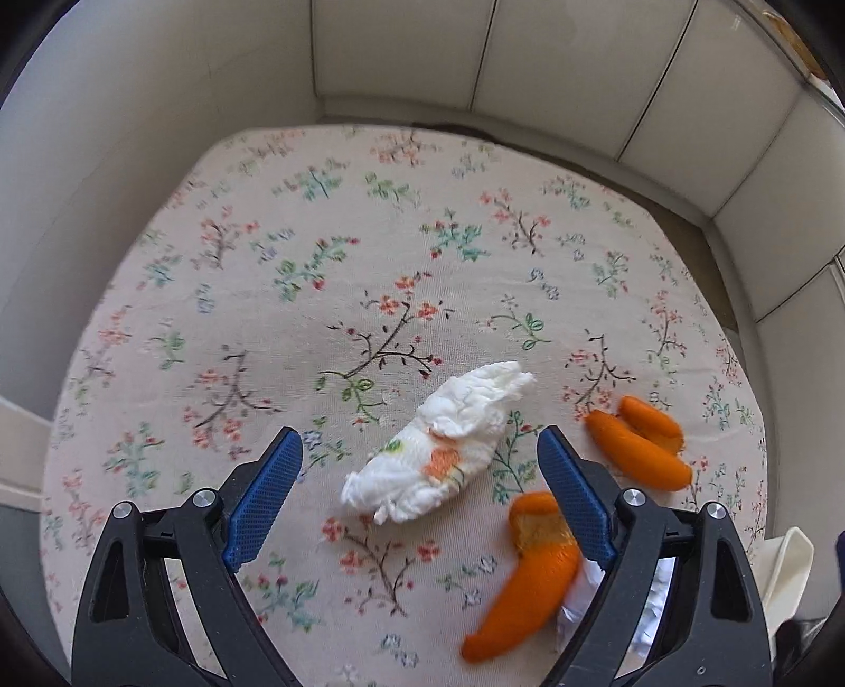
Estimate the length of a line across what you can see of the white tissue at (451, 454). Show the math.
Physical size ≈ 3.5 cm
Edges: (414, 415), (473, 476)
Size in pixels = sqrt((473 - 414)^2 + (476 - 415)^2) = 85 px
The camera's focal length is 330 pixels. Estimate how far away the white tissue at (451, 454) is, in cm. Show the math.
Distance from the camera = focal length * physical size / size in pixels = 330 * 3.5 / 85 = 13.6 cm
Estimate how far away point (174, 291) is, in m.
0.16
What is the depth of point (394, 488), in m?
0.12
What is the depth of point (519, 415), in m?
0.16
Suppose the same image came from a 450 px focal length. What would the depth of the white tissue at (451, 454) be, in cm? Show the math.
Distance from the camera = focal length * physical size / size in pixels = 450 * 3.5 / 85 = 18.5 cm
